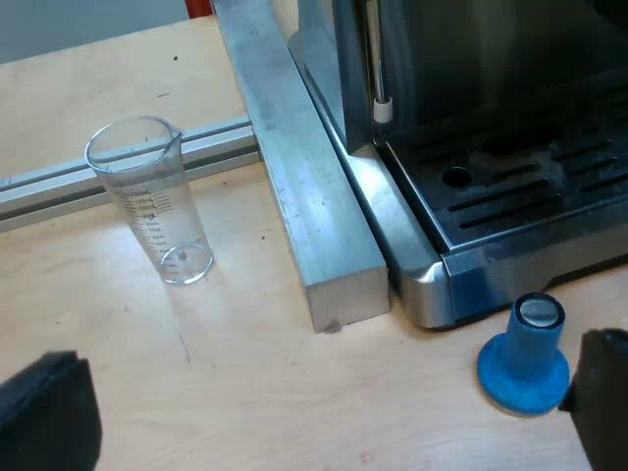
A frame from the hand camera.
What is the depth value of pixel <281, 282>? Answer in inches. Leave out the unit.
16.6
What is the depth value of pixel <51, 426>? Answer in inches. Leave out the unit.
3.5
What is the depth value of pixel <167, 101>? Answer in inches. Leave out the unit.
23.0
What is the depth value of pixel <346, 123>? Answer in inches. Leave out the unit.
16.0
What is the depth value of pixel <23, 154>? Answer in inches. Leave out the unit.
21.8
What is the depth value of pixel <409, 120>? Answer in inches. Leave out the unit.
16.4
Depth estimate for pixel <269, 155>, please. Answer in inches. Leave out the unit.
17.1
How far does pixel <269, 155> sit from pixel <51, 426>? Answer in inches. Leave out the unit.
14.1
